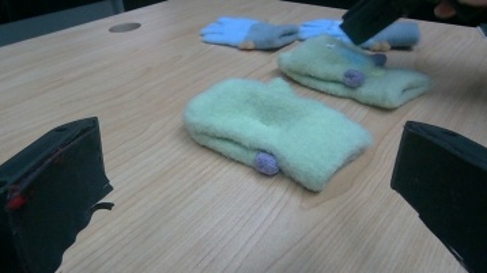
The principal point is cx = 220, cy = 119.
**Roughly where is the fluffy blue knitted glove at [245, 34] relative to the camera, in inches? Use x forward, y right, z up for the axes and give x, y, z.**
(14.2, 1.2, 4.1)

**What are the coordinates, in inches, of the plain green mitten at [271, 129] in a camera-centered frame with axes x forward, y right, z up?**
(7.4, 1.3, -0.2)

